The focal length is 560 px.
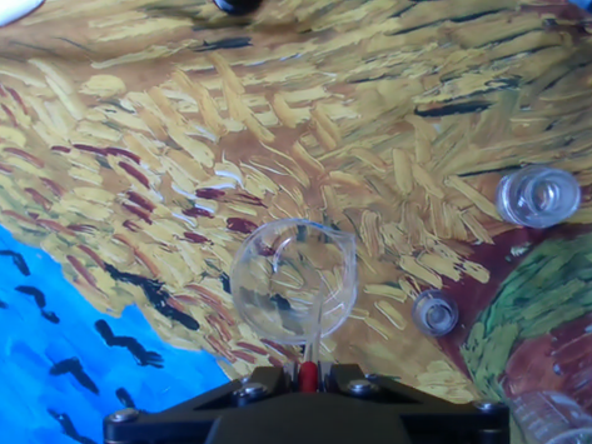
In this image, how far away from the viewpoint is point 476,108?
465 mm

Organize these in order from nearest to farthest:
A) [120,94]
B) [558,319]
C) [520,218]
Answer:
[520,218], [558,319], [120,94]

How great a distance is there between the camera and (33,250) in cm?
50.6

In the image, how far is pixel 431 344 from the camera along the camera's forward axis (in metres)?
0.471

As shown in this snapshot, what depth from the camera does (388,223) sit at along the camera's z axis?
18.65 inches

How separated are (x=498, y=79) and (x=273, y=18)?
195mm

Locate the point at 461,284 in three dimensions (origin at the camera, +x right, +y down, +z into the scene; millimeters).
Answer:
(138, 52, 468)

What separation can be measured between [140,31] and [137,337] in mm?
263

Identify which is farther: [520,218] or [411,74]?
[411,74]

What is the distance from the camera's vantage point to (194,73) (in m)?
0.487

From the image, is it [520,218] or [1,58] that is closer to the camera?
[520,218]

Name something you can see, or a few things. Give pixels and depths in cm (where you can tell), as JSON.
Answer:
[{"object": "small vial", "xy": [437, 313], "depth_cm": 46.8}, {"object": "clear beaker", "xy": [293, 279]}, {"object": "dropper", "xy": [309, 372]}]

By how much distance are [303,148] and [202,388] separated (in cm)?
22.4

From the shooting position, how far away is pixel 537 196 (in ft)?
1.311

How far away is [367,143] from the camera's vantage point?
1.556 feet

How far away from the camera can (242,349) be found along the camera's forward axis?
0.488m

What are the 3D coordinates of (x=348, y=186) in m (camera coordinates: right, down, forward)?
(0.045, -0.030, 0.477)

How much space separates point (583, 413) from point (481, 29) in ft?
1.065
